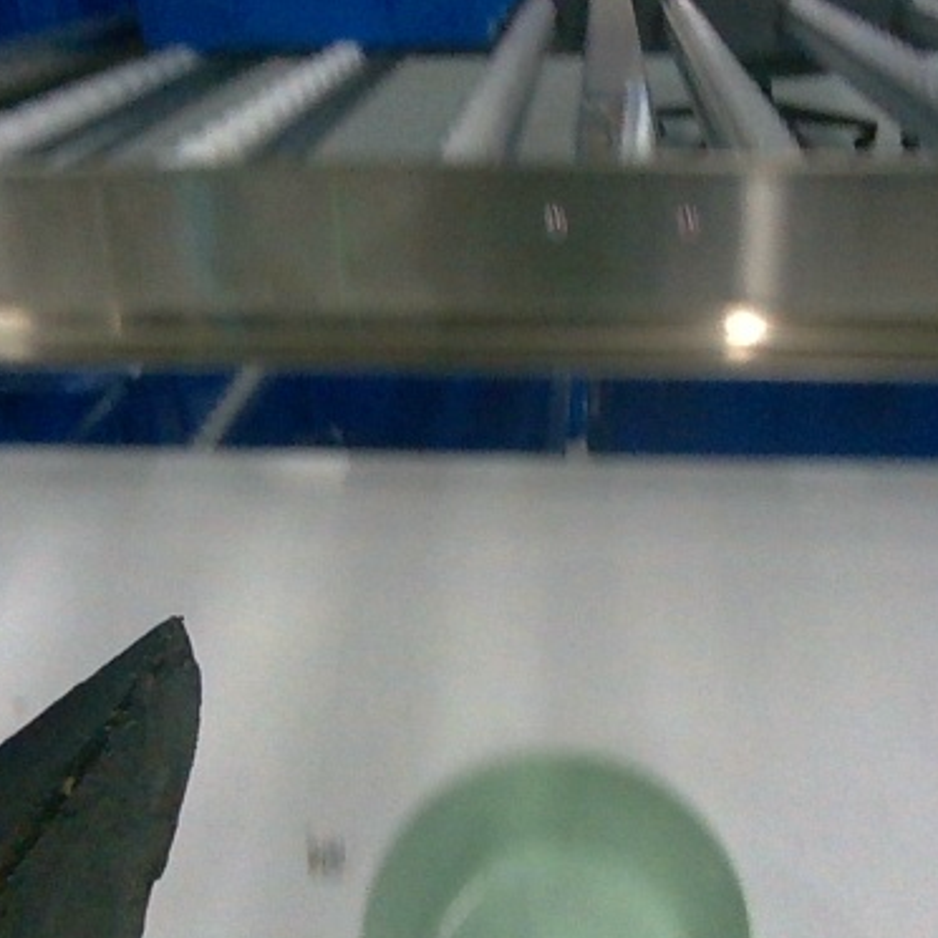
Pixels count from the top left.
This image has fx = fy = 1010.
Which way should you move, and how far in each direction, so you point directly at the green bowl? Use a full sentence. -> Pointing the fingers straight at the green bowl calls for a shift of 0.0 cm left and 24.8 cm down.
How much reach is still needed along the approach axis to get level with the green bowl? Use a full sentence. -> Along where the gripper points, the separation between its tips and the green bowl is 14.8 cm.
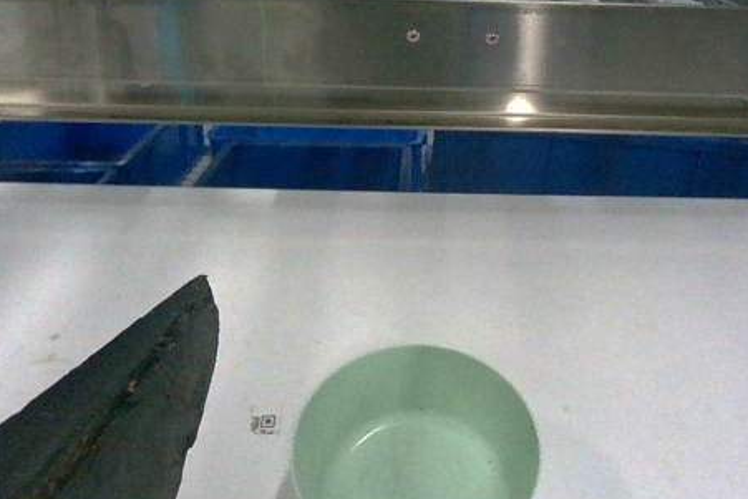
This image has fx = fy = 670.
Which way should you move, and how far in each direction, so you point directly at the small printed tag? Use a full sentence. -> Pointing the fingers straight at the small printed tag calls for a shift of 10.5 cm left and 24.8 cm down.
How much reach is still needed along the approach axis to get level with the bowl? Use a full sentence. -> Along where the gripper points, the separation between its tips and the bowl is 15.7 cm.
